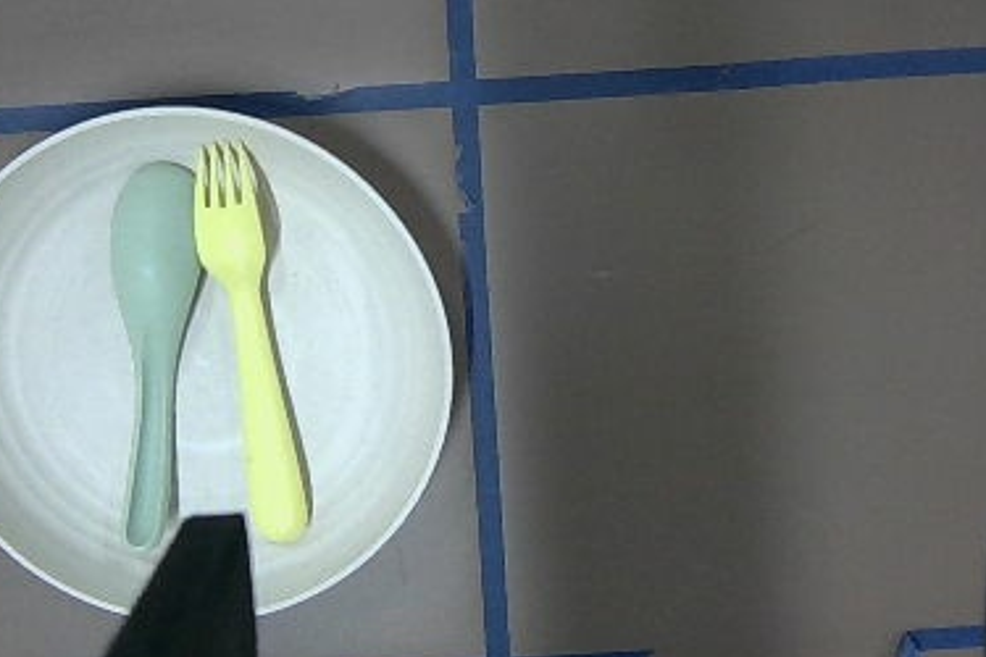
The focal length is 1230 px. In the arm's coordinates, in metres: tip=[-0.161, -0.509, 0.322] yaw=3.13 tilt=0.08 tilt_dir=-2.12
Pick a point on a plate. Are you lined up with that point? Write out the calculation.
Plate: pixel (366, 361)
Spot straight below the gripper: (542, 236)
Error right in the picture ≈ -0.069 m
Error up in the picture ≈ -0.048 m
Picture right, in the arm's axes = (cos(yaw), sin(yaw)) = (cos(3.13), sin(3.13)) = (-1.000, 0.012)
Picture up, in the arm's axes = (-sin(yaw), cos(yaw)) = (-0.012, -1.000)
Move = error right × picture right + error up × picture up = -0.069 × (-1.000, 0.012) + (-0.048) × (-0.012, -1.000) = (0.070, 0.047) m
New position = tip + move = (-0.161, -0.509) + (0.070, 0.047) = (-0.091, -0.462) m
Distance to move = √(0.070² + 0.047²) = 0.084 m
Lined up (within 0.02 m)? 0.084 ≥ 0.02, so no
